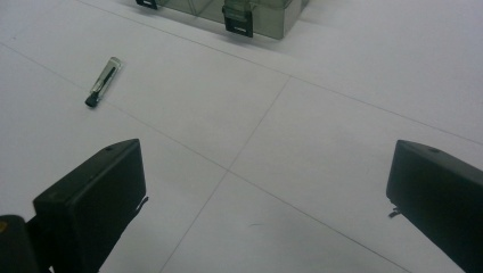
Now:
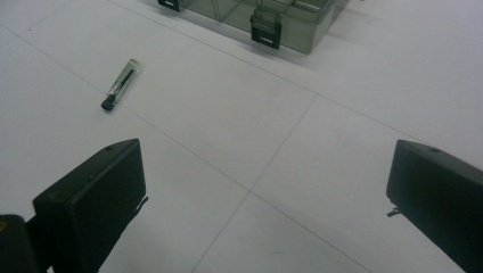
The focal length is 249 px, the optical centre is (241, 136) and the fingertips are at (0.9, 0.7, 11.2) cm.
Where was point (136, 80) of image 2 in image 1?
[118, 76]
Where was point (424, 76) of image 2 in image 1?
[393, 53]
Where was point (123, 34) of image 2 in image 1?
[104, 35]
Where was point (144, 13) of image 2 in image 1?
[123, 13]
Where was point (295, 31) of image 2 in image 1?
[266, 17]
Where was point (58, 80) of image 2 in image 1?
[43, 82]
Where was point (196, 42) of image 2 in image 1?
[174, 37]
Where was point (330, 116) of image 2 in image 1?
[304, 95]
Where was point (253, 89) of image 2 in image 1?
[229, 76]
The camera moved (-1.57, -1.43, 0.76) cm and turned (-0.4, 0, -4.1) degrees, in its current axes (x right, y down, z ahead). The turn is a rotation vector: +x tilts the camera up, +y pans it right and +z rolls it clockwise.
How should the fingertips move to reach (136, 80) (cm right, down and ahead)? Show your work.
Same point in image 1: (118, 76)
Lens distortion: small, but there's too little parallax to triangulate reliably
Depth ≈ 21.9 cm
Right of the camera = (x − centre x) × depth ÷ focal length = (136 − 241) × 21.9 ÷ 249 = -9.2 cm
Down from the camera = (y − centre y) × depth ÷ focal length = (80 − 136) × 21.9 ÷ 249 = -4.9 cm
Offset = (right, down, depth) − fingertips = (-9.2, -4.9, 21.9) − (0.9, 0.7, 11.2) = (-10.1, -5.6, 10.7) cm
Between the fingers? no
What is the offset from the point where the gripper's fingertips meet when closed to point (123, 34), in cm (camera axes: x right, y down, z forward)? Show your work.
Same point in image 1: (104, 35)
Lens distortion: small
With the camera's turn undone = (104, 35) rotated by (0.4, 0, 4.1) degrees = (111, 23)
Shift in x = 111 − 123 = -12 px
Pixels from centre = 111 − 241 = -130 px
Depth = (focal length × move right − pixels from centre × move ahead) ÷ shift = (249 × (-1.57) − (-130) × 0.76) ÷ (-12) = (-390.93 − (-98.8)) ÷ (-12) = -292.13 ÷ (-12) = 24.3 cm
Right of the camera = (x − centre x) × depth ÷ focal length = (123 − 241) × 24.3 ÷ 249 = -11.5 cm
Down from the camera = (y − centre y) × depth ÷ focal length = (34 − 136) × 24.3 ÷ 249 = -10.0 cm
Offset = (right, down, depth) − fingertips = (-11.5, -10.0, 24.3) − (0.9, 0.7, 11.2) = (-12.4, -10.7, 13.1) cm
Between the fingers? no
